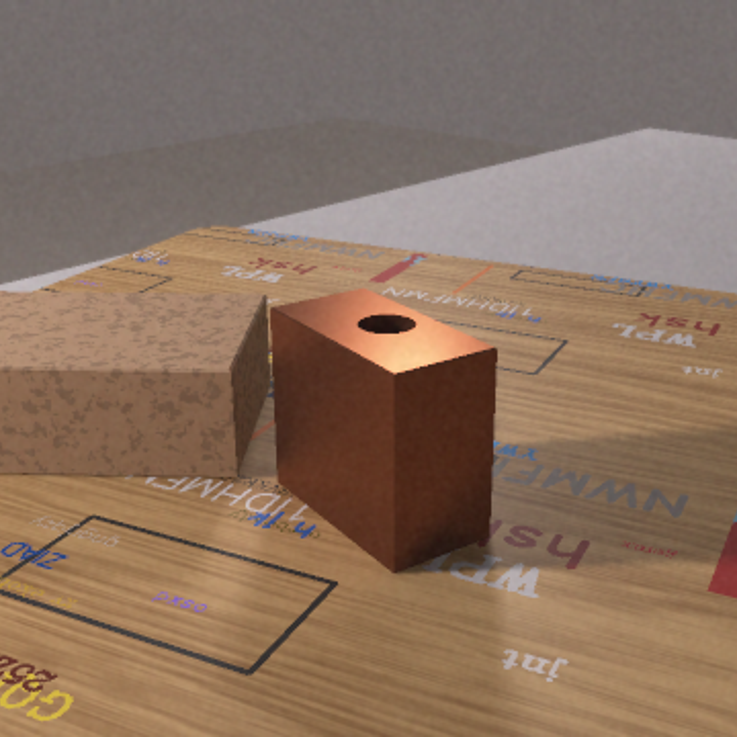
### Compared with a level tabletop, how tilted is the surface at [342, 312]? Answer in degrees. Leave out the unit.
0

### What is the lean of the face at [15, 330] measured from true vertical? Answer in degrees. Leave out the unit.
90

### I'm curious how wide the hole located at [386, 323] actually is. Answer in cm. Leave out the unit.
1.6

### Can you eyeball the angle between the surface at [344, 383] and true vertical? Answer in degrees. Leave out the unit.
0

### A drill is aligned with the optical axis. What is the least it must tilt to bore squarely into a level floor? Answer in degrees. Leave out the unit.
68

